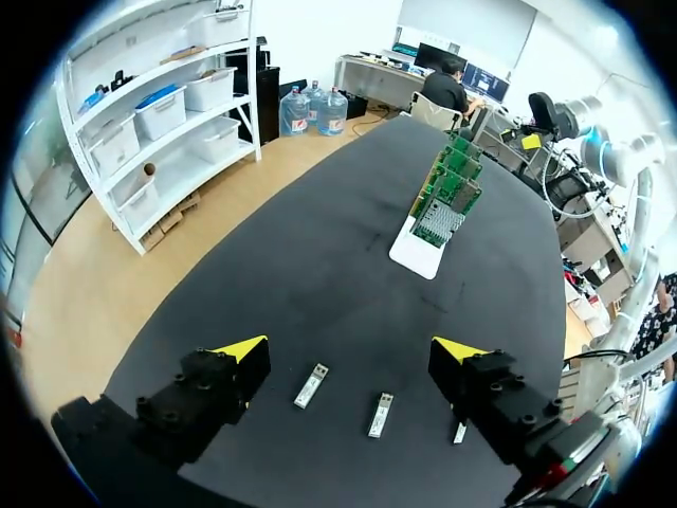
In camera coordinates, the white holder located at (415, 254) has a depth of 13.4 inches.
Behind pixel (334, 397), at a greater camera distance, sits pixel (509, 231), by 8.3 inches.
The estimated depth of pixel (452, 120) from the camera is 55.5 inches.
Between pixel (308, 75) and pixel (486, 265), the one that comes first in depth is pixel (486, 265).
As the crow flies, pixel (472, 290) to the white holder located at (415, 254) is 4.6 inches.
